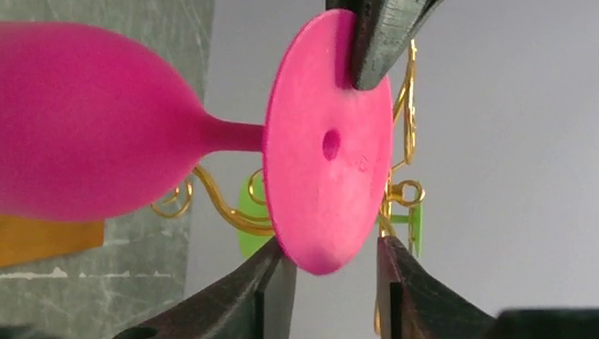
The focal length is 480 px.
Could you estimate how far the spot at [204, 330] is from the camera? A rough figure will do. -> 7 centimeters
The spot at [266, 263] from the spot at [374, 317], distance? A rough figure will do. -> 63 centimeters
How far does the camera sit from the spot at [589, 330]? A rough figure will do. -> 3 centimeters
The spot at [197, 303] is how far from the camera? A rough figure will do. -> 9 centimeters
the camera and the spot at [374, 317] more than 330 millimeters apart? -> yep
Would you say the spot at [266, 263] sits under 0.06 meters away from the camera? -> nope
